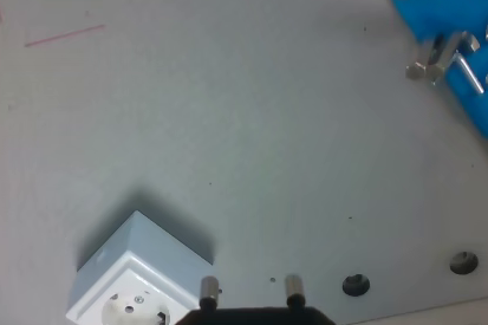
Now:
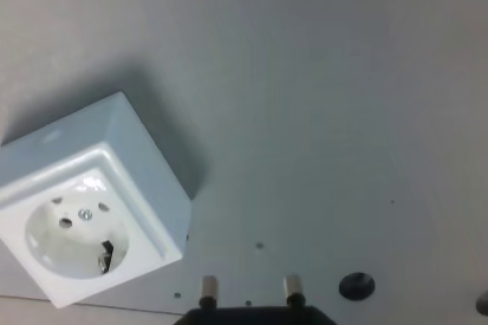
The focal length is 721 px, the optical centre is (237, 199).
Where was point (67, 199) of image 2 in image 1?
[121, 294]
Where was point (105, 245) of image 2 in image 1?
[160, 315]
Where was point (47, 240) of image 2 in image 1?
[121, 324]
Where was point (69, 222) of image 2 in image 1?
[131, 308]
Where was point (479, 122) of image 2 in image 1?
[382, 144]
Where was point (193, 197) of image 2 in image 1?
[212, 262]
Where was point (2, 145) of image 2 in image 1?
[78, 271]
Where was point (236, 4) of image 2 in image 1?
[185, 131]
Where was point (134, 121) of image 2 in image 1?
[150, 227]
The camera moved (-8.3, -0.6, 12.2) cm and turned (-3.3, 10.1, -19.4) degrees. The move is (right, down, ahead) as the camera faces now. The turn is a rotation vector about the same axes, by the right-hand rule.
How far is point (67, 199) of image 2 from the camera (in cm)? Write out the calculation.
Same point in image 1: (121, 294)
Lens distortion: small
With the camera's turn undone = (121, 294) rotated by (3.3, -10.1, 19.4) degrees = (-31, 189)
Shift in x = -31 - 67 = -98 px
Pixels from centre = -31 - 237 = -268 px
Depth = (focal length · move right - pixels from centre · move ahead) / shift = (721 · (-8.3) - (-268) · 12.2) / (-98) = (-5984.3 - (-3269.6)) / (-98) = -2714.7 / (-98) = 27.7 cm
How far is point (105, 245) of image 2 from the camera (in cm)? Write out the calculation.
Same point in image 1: (160, 315)
Lens distortion: small
With the camera's turn undone = (160, 315) rotated by (3.3, -10.1, 19.4) degrees = (2, 222)
Shift in x = 2 - 105 = -103 px
Pixels from centre = 2 - 237 = -235 px
Depth = (focal length · move right - pixels from centre · move ahead) / shift = (721 · (-8.3) - (-235) · 12.2) / (-103) = (-5984.3 - (-2867)) / (-103) = -3117.3 / (-103) = 30.3 cm
